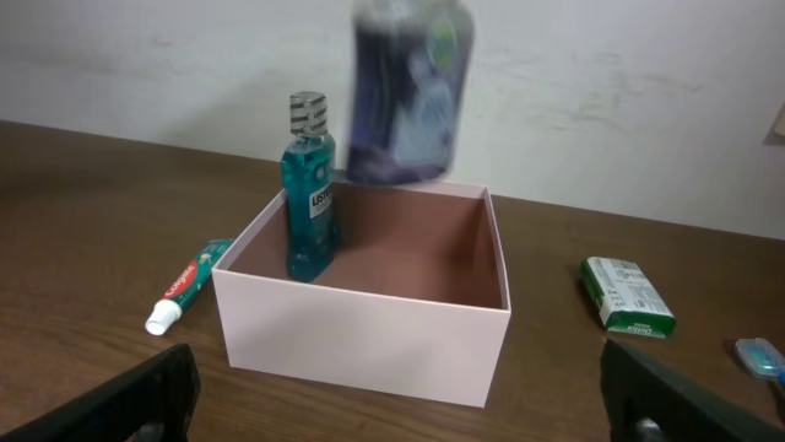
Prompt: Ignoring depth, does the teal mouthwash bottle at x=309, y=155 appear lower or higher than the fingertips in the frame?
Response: higher

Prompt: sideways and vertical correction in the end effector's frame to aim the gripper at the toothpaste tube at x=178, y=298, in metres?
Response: 0.181 m to the left / 0.131 m down

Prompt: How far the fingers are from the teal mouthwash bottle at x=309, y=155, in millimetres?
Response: 262 mm

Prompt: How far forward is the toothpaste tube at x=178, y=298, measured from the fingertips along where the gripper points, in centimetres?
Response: 20.6 cm

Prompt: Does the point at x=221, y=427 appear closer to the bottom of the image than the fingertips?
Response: yes

